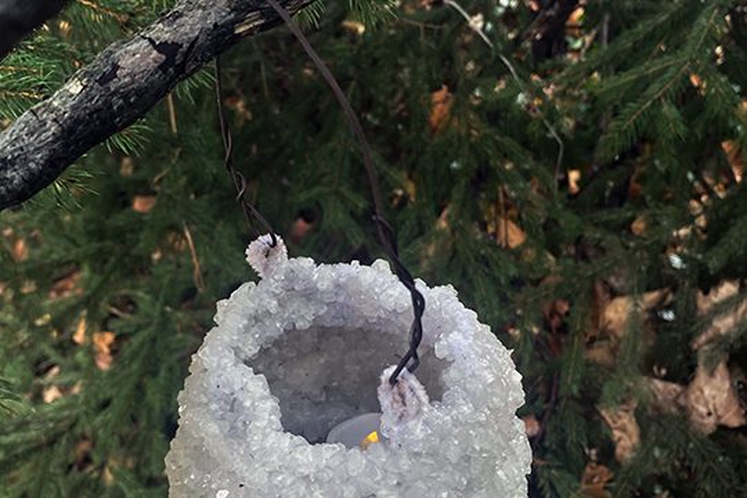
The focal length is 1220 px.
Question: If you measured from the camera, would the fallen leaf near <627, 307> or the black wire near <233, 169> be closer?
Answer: the black wire

